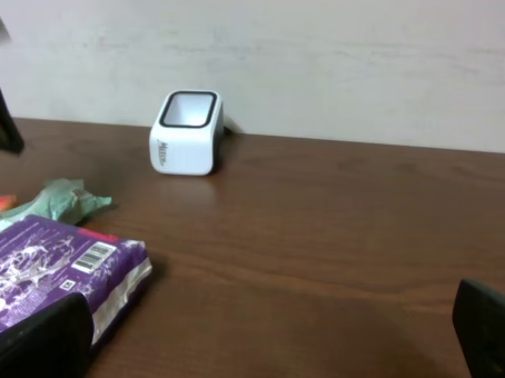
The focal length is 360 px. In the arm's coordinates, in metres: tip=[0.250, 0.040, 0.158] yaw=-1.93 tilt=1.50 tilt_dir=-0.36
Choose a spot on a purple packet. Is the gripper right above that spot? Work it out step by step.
Purple packet: pixel (48, 260)
Spot straight below the gripper: below the picture
Error right in the picture ≈ -0.161 m
Error up in the picture ≈ 0.138 m
Picture right, in the arm's axes = (cos(yaw), sin(yaw)) = (cos(-1.93), sin(-1.93)) = (-0.352, -0.936)
Picture up, in the arm's axes = (-sin(yaw), cos(yaw)) = (0.936, -0.352)
Move = error right * picture right + error up * picture up = -0.161 * (-0.352, -0.936) + 0.138 * (0.936, -0.352) = (0.186, 0.102) m
Target = tip + move = (0.250, 0.040) + (0.186, 0.102) = (0.436, 0.142) m
Distance to move = sqrt(0.186^2 + 0.102^2) = 0.212 m
Lined up (within 0.02 m)? 0.212 >= 0.02, so no
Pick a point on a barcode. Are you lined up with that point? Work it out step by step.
Barcode: pixel (97, 254)
Spot straight below the gripper: below the picture
Error right in the picture ≈ -0.130 m
Error up in the picture ≈ 0.151 m
Picture right, in the arm's axes = (cos(yaw), sin(yaw)) = (cos(-1.93), sin(-1.93)) = (-0.352, -0.936)
Picture up, in the arm's axes = (-sin(yaw), cos(yaw)) = (0.936, -0.352)
Move = error right * picture right + error up * picture up = -0.130 * (-0.352, -0.936) + 0.151 * (0.936, -0.352) = (0.187, 0.069) m
Target = tip + move = (0.250, 0.040) + (0.187, 0.069) = (0.437, 0.109) m
Distance to move = sqrt(0.187^2 + 0.069^2) = 0.199 m
Lined up (within 0.02 m)? 0.199 >= 0.02, so no
